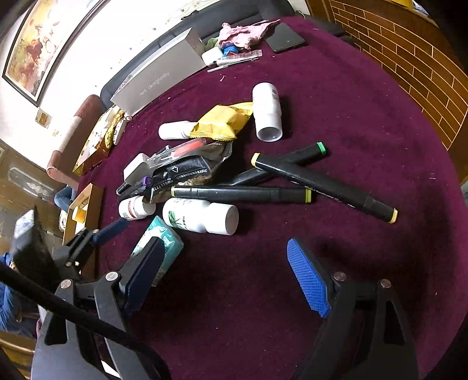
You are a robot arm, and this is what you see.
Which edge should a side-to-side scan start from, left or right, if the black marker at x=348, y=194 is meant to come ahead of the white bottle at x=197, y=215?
right
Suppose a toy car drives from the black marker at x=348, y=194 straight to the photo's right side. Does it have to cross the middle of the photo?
no
